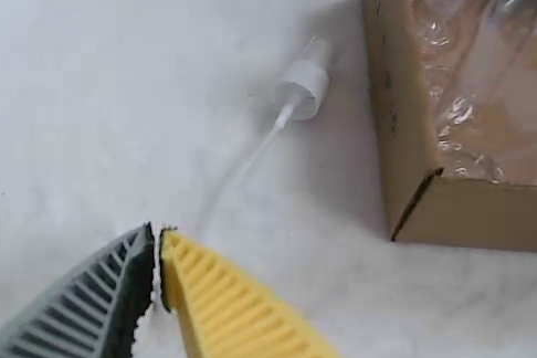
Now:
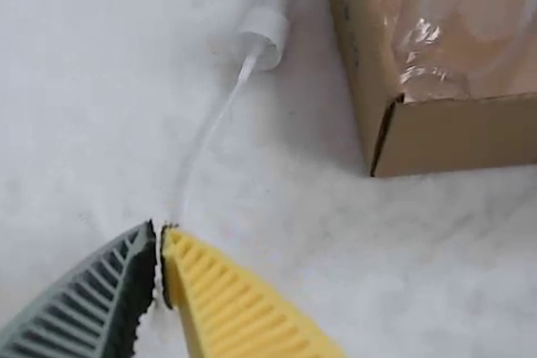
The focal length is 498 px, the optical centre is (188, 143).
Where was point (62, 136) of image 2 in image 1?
[94, 151]
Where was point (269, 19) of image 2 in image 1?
[310, 72]
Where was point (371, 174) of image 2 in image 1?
[392, 238]
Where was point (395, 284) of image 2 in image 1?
[403, 350]
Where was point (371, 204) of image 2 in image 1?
[389, 268]
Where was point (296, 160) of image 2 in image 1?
[320, 212]
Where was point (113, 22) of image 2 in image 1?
[158, 51]
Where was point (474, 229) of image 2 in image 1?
[486, 307]
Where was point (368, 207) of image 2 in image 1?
[386, 269]
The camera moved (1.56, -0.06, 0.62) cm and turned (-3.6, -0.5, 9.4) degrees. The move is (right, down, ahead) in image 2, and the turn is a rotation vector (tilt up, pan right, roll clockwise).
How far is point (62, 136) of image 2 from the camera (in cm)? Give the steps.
In image 1: (94, 151)
Lens distortion: small
Corrected for the turn = (94, 151) rotated by (3.6, 0.5, -9.4) degrees = (98, 135)
Parallax in x = 98 - 62 = 36 px
Pixels from centre = 98 - 188 = -90 px
Depth = (focal length × move right - pixels from centre × move ahead) / parallax = (498 × 1.56 - (-90) × 0.62) / 36 = (776.88 - (-55.8)) / 36 = 832.68 / 36 = 23.1 cm
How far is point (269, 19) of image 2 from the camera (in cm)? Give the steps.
In image 1: (310, 72)
Lens distortion: small
Corrected for the turn = (310, 72) rotated by (3.6, 0.5, -9.4) degrees = (300, 20)
Parallax in x = 300 - 269 = 31 px
Pixels from centre = 300 - 188 = 112 px
Depth = (focal length × move right - pixels from centre × move ahead) / parallax = (498 × 1.56 - 112 × 0.62) / 31 = (776.88 - 69.44) / 31 = 707.44 / 31 = 22.8 cm
